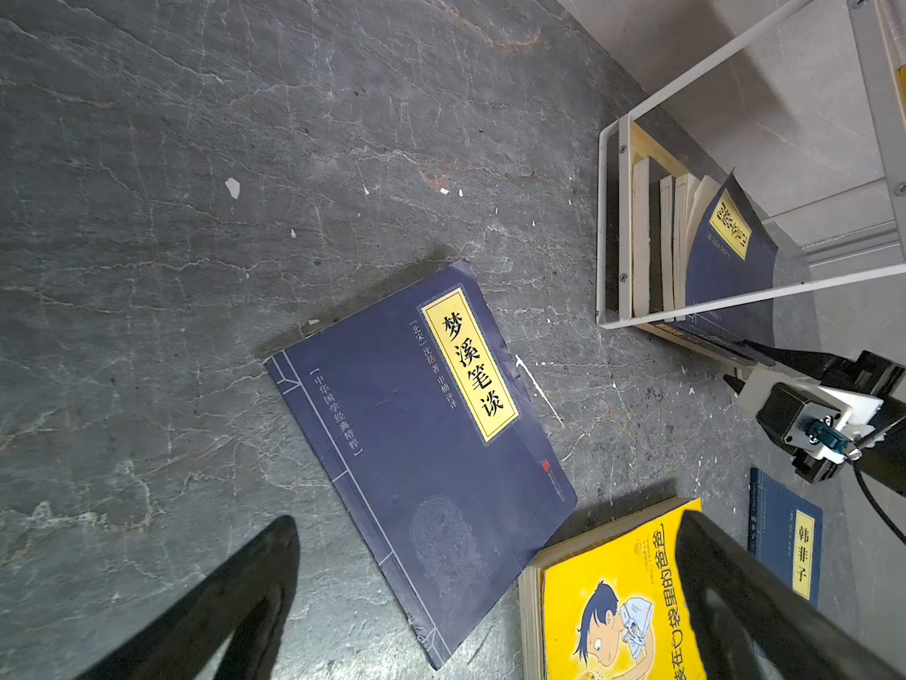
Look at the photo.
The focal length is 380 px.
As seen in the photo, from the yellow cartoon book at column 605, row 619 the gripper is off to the left.
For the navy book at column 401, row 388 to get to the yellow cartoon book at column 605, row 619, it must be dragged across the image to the right.
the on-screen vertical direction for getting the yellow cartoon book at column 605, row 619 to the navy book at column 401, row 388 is up
